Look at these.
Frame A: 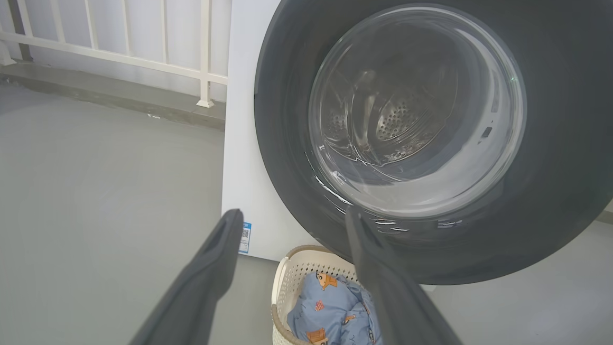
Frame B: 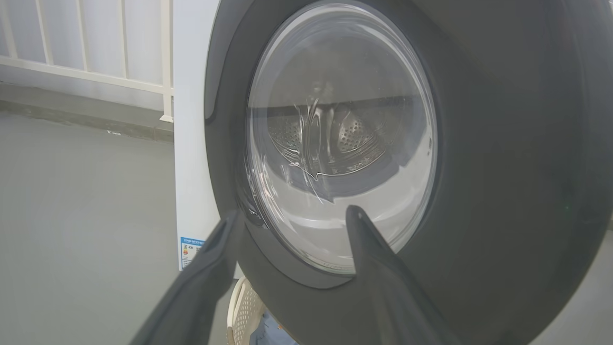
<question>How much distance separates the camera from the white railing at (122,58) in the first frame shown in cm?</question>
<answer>122.1 centimeters</answer>
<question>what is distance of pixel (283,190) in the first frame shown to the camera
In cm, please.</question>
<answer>52.1 centimeters</answer>
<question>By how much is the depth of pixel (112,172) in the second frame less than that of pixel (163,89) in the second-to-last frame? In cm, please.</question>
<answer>38.2 centimeters</answer>
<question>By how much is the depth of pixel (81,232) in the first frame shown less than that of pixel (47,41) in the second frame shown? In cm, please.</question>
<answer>41.5 centimeters</answer>
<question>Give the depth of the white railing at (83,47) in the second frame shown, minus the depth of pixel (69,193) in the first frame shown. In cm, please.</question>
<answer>34.1 centimeters</answer>
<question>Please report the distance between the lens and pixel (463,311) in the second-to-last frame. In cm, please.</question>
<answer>70.3 centimeters</answer>
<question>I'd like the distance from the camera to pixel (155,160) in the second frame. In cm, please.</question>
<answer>110.0 centimeters</answer>
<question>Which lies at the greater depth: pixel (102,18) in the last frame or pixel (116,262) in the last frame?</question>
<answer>pixel (102,18) in the last frame</answer>
